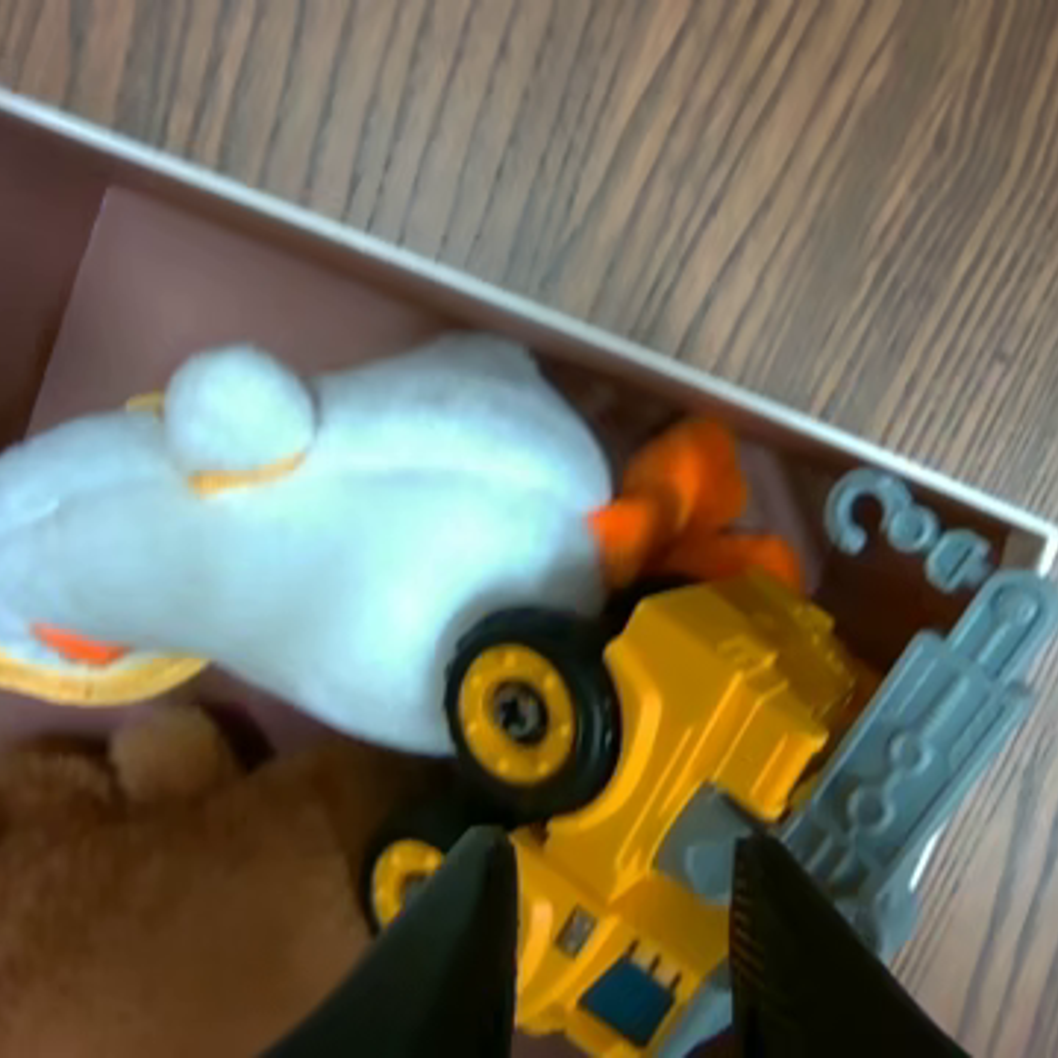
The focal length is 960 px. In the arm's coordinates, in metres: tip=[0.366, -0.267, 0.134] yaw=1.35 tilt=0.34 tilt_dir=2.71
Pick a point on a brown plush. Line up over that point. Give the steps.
Brown plush: at (104, 897)
Where the gripper would land: (591, 688)
Error right in the image: about -0.087 m
Error up in the image: about -0.043 m
Image right, in the arm's axes = (cos(yaw), sin(yaw)) = (cos(1.35), sin(1.35)) = (0.219, 0.976)
Image up, in the arm's axes = (-sin(yaw), cos(yaw)) = (-0.976, 0.219)
Move = error right * image right + error up * image up = -0.087 * (0.219, 0.976) + (-0.043) * (-0.976, 0.219) = (0.023, -0.094) m
New position = tip + move = (0.366, -0.267) + (0.023, -0.094) = (0.389, -0.361) m
Distance to move = sqrt(0.023^2 + (-0.094)^2) = 0.097 m
Lined up before moving (within 0.02 m)? 0.097 >= 0.02, so no
